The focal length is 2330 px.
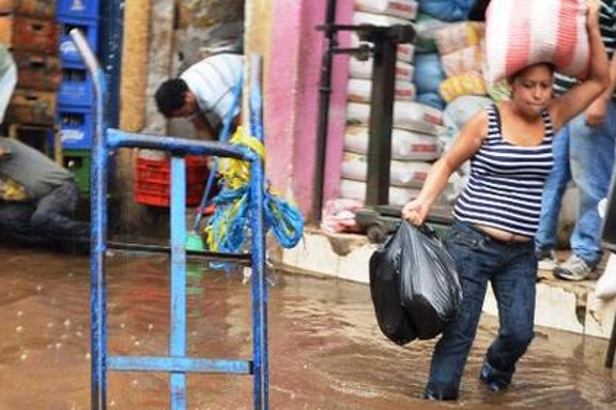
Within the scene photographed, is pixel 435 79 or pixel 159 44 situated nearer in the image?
pixel 435 79

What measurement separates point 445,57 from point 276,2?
1.31m

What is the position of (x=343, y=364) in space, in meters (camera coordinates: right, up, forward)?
(0.16, -0.71, 10.46)

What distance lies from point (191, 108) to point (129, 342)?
5870mm

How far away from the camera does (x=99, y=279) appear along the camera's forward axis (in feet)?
18.0

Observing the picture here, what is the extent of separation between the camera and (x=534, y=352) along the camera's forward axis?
1140 centimetres

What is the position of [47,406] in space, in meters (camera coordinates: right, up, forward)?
(-0.97, -0.75, 8.65)

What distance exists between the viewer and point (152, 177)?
62.5ft

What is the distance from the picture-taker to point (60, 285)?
47.1ft

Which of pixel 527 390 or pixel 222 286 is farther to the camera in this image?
pixel 222 286

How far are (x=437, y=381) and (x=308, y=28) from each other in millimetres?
7368

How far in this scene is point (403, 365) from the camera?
10533 mm

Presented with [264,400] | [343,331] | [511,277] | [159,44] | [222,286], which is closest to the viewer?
[264,400]

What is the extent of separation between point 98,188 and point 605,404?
14.1 feet

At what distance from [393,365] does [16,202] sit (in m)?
7.66

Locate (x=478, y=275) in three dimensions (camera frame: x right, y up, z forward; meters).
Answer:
(0.67, -0.27, 9.16)

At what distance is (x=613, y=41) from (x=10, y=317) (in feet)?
11.5

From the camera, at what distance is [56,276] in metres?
15.0

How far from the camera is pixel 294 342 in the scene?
11.3 metres

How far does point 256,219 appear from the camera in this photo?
19.2ft

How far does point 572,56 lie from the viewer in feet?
28.9

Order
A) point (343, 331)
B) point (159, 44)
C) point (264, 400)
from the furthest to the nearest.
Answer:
point (159, 44)
point (343, 331)
point (264, 400)

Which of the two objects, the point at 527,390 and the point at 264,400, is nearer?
the point at 264,400
